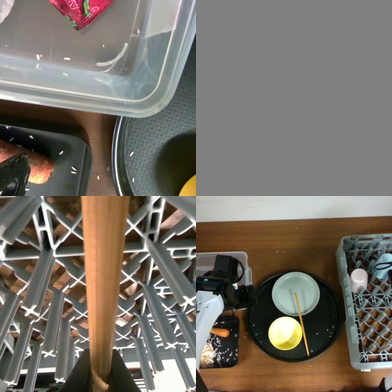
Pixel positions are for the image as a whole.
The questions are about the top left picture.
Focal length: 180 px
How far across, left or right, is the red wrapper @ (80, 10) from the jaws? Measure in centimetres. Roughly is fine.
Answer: For the red wrapper @ (80, 10): 3 centimetres to the left.
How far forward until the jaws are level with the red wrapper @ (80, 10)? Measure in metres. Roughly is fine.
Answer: I'd say 0.11 metres.
